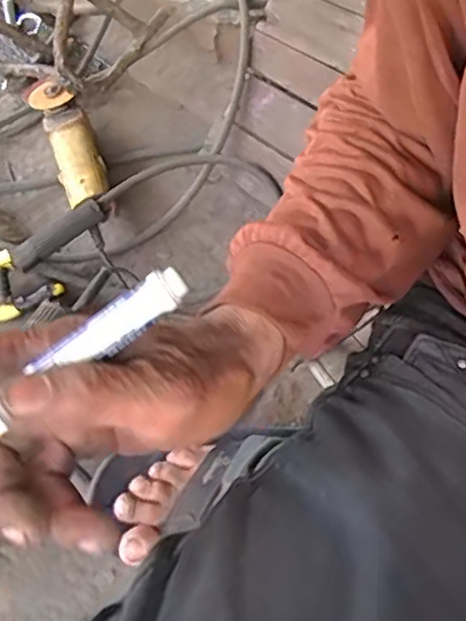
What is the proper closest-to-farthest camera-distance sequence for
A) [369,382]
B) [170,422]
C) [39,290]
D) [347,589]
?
[170,422], [347,589], [369,382], [39,290]

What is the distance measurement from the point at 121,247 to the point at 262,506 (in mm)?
589

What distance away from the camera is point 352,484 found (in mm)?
290

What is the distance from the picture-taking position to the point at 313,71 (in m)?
0.75

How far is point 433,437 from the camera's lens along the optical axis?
1.034 ft

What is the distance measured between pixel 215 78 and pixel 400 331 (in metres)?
0.71

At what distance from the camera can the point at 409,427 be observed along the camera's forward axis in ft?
1.03

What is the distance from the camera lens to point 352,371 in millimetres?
361

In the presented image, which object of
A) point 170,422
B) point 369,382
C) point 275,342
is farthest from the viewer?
point 369,382

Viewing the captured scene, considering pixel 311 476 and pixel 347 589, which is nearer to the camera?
pixel 347 589

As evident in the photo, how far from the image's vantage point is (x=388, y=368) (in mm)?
348

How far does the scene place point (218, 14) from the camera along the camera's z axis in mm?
876

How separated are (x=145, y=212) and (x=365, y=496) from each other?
645 millimetres

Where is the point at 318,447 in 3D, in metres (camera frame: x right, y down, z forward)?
(0.040, 0.061, 0.316)

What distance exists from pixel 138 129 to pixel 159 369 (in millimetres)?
792

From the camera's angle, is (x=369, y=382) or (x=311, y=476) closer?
(x=311, y=476)

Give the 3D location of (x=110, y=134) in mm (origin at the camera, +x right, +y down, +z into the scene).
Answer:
(-196, -282, 963)

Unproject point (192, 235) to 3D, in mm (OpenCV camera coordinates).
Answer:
(-55, -104, 846)

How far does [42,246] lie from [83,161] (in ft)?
0.47

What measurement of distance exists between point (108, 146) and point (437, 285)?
0.68m

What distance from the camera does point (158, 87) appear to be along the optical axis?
3.244 ft

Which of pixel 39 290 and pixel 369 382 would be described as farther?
pixel 39 290

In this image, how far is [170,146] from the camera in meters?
0.93
